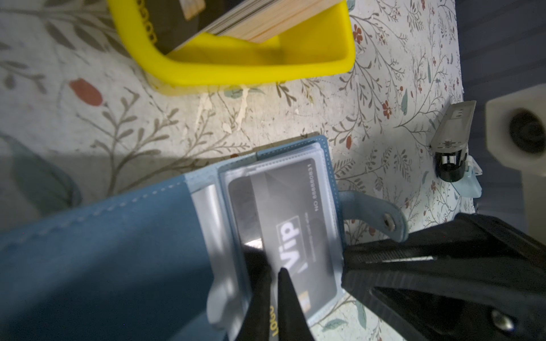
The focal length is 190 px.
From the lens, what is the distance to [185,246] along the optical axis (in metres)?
0.078

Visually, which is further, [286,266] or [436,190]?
[436,190]

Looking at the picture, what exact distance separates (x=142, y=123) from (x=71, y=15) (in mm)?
37

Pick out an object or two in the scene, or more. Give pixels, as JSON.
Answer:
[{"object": "yellow tray", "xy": [250, 68]}]

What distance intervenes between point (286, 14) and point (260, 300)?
11.5cm

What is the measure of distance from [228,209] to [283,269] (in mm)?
39

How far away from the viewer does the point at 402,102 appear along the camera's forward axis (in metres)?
0.225

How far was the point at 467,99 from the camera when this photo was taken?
43.8 cm

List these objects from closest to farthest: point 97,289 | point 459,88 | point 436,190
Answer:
point 97,289, point 436,190, point 459,88

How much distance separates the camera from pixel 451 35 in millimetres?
366

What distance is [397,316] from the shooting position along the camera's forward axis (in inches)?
3.97

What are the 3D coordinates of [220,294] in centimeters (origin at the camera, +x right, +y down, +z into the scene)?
(-2.3, 5.1, 8.5)

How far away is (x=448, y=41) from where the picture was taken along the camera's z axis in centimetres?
35.1

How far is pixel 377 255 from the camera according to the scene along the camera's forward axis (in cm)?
11.0

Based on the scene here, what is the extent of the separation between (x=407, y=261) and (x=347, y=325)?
0.308ft

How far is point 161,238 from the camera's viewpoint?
0.241ft

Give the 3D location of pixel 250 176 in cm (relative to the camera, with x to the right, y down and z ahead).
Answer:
(-1.0, 0.3, 8.9)
